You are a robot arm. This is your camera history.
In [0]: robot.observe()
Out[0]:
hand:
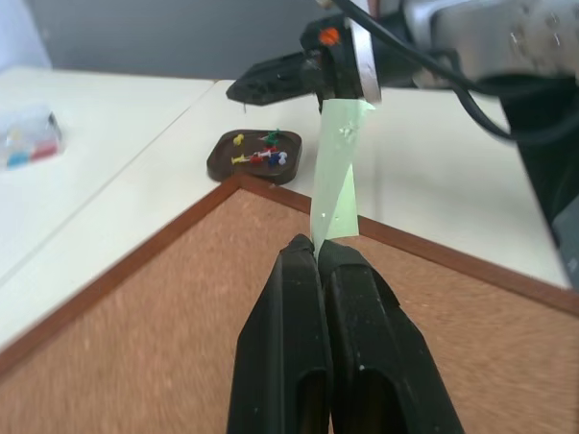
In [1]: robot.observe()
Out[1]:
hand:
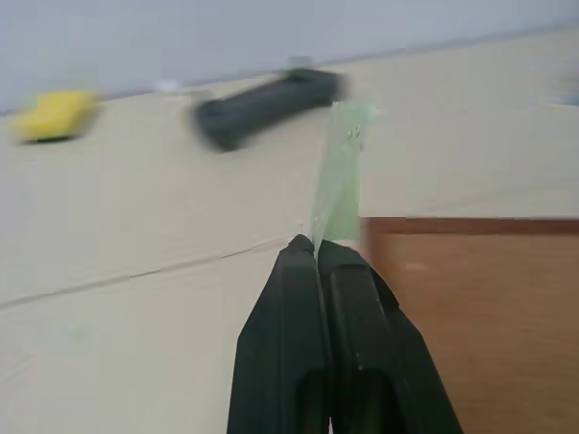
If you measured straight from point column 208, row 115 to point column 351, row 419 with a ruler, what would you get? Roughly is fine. about 39 cm
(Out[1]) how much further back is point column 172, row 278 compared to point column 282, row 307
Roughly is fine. about 22 cm
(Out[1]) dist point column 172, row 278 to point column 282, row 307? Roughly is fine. about 23 cm
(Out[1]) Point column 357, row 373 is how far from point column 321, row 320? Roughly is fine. about 1 cm
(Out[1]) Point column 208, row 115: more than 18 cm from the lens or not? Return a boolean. true
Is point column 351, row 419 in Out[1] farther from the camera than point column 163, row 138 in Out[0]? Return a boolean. false
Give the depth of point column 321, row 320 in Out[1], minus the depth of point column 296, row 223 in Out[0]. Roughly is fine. -23 cm
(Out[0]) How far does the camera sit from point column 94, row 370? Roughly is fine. about 20 cm
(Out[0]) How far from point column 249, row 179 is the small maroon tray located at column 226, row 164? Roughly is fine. about 3 cm
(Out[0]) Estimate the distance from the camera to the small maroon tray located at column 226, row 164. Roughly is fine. about 35 cm
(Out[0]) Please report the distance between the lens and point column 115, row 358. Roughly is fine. about 21 cm
